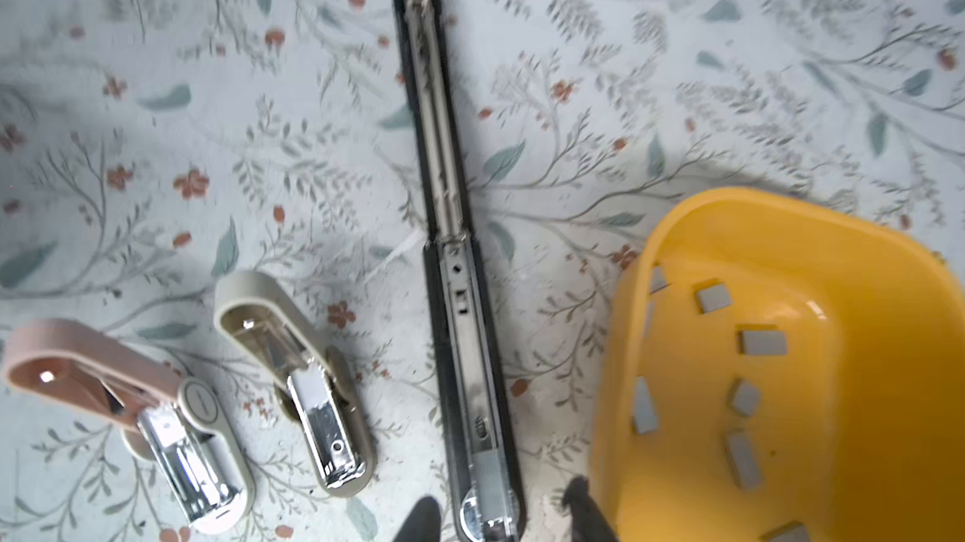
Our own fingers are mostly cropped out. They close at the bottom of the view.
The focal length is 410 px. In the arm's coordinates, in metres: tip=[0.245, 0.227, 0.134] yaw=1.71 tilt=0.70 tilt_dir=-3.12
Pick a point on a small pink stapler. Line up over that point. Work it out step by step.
Small pink stapler: pixel (61, 361)
Going straight down, the gripper lands at: (482, 456)
Gap right in the picture: about -0.151 m
Gap up in the picture: about 0.036 m
Picture right, in the arm's axes = (cos(yaw), sin(yaw)) = (cos(1.71), sin(1.71)) = (-0.139, 0.990)
Picture up, in the arm's axes = (-sin(yaw), cos(yaw)) = (-0.990, -0.139)
Move = gap right * picture right + gap up * picture up = -0.151 * (-0.139, 0.990) + 0.036 * (-0.990, -0.139) = (-0.015, -0.154) m
Target = tip + move = (0.245, 0.227) + (-0.015, -0.154) = (0.230, 0.073) m
Length of the move = sqrt((-0.015)^2 + (-0.154)^2) = 0.155 m
Lined up to begin with (within 0.02 m)? 0.155 >= 0.02, so no
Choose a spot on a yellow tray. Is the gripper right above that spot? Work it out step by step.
Yellow tray: pixel (866, 429)
Going straight down, the gripper lands at: (482, 456)
Gap right in the picture: about 0.207 m
Gap up in the picture: about 0.006 m
Picture right, in the arm's axes = (cos(yaw), sin(yaw)) = (cos(1.71), sin(1.71)) = (-0.139, 0.990)
Picture up, in the arm's axes = (-sin(yaw), cos(yaw)) = (-0.990, -0.139)
Move = gap right * picture right + gap up * picture up = 0.207 * (-0.139, 0.990) + 0.006 * (-0.990, -0.139) = (-0.035, 0.204) m
Target = tip + move = (0.245, 0.227) + (-0.035, 0.204) = (0.210, 0.431) m
Length of the move = sqrt((-0.035)^2 + 0.204^2) = 0.207 m
Lined up (within 0.02 m)? 0.207 >= 0.02, so no
